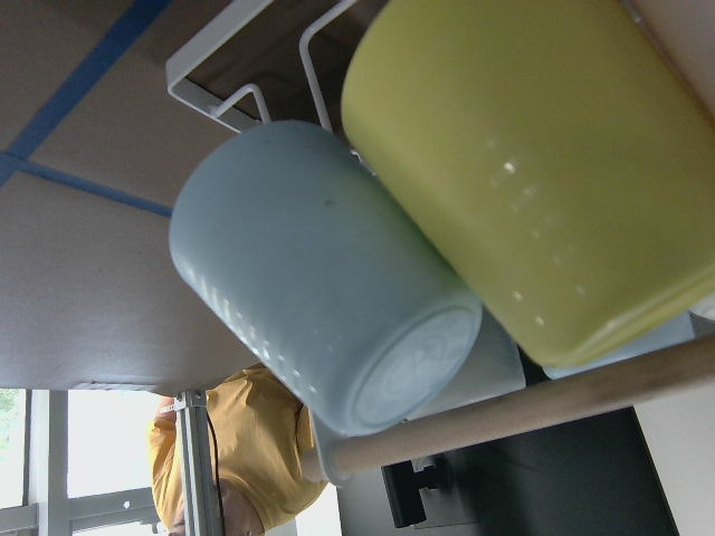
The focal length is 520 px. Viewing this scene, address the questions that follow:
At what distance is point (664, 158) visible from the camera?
0.094 metres

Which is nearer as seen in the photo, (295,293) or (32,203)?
(295,293)

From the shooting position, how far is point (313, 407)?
0.451ft

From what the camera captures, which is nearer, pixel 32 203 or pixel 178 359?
pixel 32 203

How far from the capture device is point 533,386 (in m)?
0.169

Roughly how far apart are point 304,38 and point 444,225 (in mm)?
128

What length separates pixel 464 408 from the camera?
18.0 centimetres

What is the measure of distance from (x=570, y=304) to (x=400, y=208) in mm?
60

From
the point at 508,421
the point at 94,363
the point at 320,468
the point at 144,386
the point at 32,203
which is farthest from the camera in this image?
the point at 144,386

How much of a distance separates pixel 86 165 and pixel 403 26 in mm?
216

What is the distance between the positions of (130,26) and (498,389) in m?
0.209

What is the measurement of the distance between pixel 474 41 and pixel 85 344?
506 mm

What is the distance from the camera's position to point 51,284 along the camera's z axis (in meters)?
0.378

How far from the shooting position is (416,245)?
137 mm

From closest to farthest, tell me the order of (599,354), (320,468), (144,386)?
(599,354) → (320,468) → (144,386)

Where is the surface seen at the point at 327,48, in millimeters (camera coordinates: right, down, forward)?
(-14, -98, 232)

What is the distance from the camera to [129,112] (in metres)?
0.242

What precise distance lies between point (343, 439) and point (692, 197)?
15.4 cm

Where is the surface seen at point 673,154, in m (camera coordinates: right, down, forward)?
(0.057, -0.020, 0.094)

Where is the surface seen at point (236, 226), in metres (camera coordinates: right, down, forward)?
(-0.035, -0.012, 0.149)

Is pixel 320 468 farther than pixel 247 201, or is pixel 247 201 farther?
pixel 320 468

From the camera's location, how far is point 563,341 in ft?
0.342

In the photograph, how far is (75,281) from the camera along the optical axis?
0.383m
